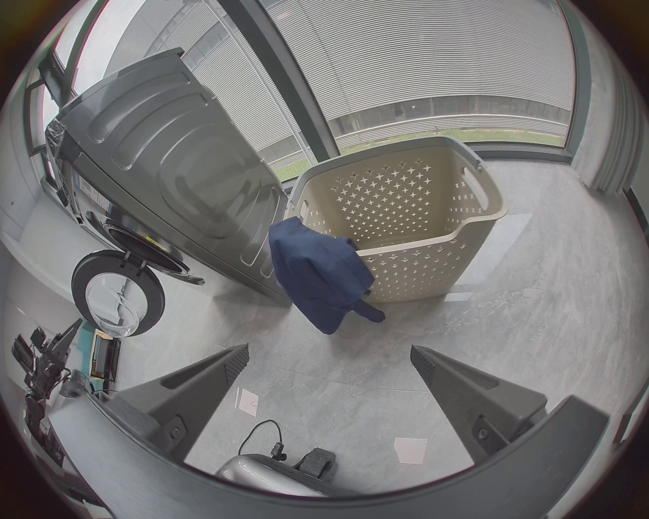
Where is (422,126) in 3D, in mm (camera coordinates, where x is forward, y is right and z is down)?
(644, 464, -631)

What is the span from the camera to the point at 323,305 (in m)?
0.348

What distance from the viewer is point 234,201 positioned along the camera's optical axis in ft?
1.388

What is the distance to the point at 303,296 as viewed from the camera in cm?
31.9

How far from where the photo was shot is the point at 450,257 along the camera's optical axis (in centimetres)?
26.7

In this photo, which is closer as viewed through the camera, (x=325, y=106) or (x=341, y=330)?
(x=341, y=330)

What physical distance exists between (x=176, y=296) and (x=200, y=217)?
1.202m

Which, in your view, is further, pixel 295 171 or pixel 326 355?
pixel 295 171

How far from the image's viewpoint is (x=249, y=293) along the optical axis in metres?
0.526

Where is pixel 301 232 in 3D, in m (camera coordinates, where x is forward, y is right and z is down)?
(0.284, -0.039, -0.044)

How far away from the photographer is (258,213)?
50.7 cm

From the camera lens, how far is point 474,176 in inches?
9.80

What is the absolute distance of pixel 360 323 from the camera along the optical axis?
521 mm

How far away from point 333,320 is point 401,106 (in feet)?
3.003

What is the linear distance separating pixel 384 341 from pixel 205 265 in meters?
0.513

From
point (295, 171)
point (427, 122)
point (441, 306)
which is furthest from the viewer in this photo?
point (295, 171)

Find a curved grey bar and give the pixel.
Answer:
[568, 439]

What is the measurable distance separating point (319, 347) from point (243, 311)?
1.340ft
